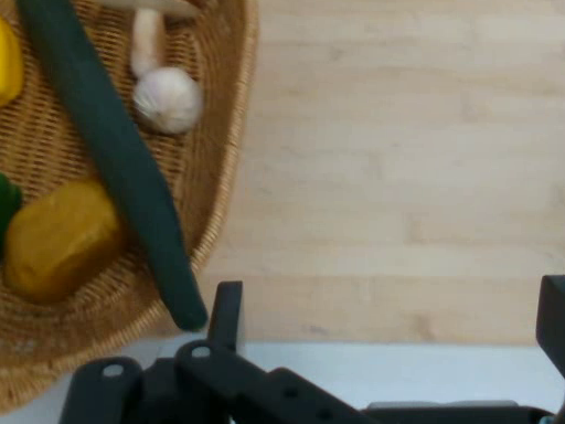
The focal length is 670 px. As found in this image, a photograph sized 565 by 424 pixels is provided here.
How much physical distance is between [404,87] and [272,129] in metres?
0.11

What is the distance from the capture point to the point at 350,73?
537 mm

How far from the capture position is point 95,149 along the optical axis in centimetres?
44.7

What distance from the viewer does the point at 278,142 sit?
51.4 cm

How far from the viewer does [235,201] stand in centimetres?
49.7

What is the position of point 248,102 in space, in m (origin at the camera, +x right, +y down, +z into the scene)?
(-0.027, -0.087, 0.527)

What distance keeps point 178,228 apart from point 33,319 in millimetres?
142

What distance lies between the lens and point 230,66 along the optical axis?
500 millimetres

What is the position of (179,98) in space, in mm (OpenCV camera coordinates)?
(-73, -80, 474)

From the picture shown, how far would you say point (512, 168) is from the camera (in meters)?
0.51

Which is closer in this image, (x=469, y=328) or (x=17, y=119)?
(x=469, y=328)

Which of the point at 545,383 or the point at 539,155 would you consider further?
the point at 539,155

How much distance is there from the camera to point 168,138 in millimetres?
508

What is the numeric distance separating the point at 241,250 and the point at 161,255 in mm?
104

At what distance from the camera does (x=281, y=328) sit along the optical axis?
0.47m

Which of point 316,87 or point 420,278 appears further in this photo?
point 316,87

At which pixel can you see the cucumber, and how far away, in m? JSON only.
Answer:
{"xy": [109, 140], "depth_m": 0.441}

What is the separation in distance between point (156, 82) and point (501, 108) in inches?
10.45
